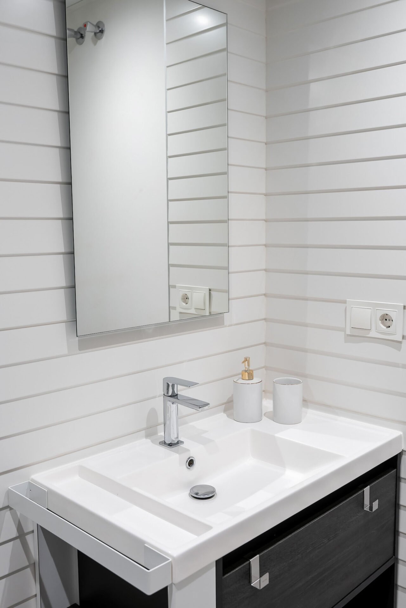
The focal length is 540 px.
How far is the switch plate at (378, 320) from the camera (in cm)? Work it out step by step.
Opposite edges: (345, 318), (403, 323)
Physical span ≈ 16.4 cm
Span in pixels = √((403 − 345)² + (323 − 318)²) = 58 px
Distance = focal length × physical span ÷ span in pixels = 540 × 16.4 ÷ 58 = 152.7 cm
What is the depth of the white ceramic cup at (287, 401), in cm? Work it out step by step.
Opposite edges: (287, 377), (287, 424)
Physical span ≈ 14.0 cm
Span in pixels = 424 − 377 = 47 px
Distance = focal length × physical span ÷ span in pixels = 540 × 14.0 ÷ 47 = 160.9 cm
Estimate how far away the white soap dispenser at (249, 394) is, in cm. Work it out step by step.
Opposite edges: (247, 357), (247, 423)
Physical span ≈ 19.7 cm
Span in pixels = 423 − 357 = 66 px
Distance = focal length × physical span ÷ span in pixels = 540 × 19.7 ÷ 66 = 161.2 cm
